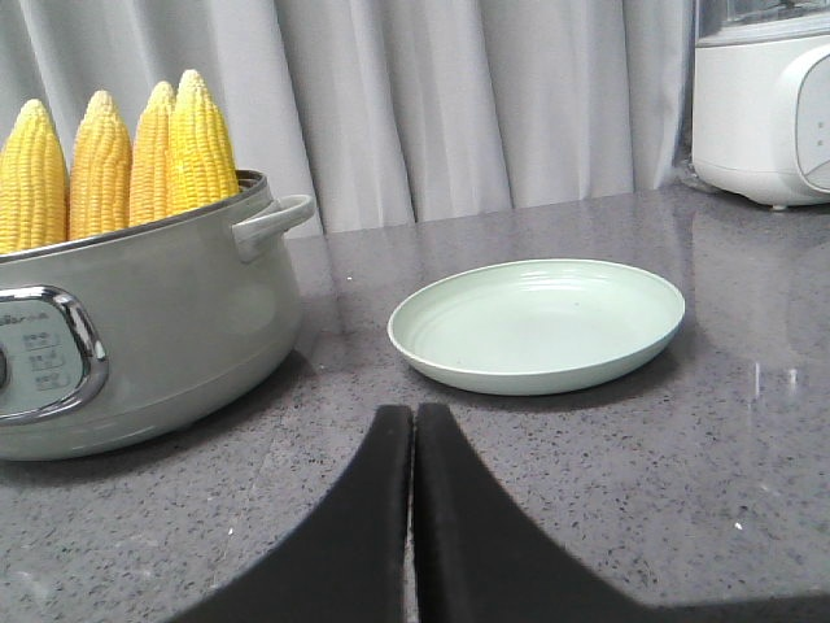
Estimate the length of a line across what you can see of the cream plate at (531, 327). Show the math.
Physical size ≈ 18.7 cm
Edge pixels: (388, 327), (677, 327)
Size in pixels = 677 - 388 = 289 px
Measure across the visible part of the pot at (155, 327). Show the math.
Physical size ≈ 12.1 cm
Edge pixels: (121, 230), (189, 422)
Size in pixels = sqrt((189 - 121)^2 + (422 - 230)^2) = 204 px
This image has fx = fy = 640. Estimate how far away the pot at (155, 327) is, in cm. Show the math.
Depth = focal length * physical size / size in pixels = 640 * 12.1 / 204 = 38.0 cm
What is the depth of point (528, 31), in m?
0.775
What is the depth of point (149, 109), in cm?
51.0
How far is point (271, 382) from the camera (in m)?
0.458
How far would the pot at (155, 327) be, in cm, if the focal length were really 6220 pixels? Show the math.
Depth = focal length * physical size / size in pixels = 6220 * 12.1 / 204 = 368.9 cm
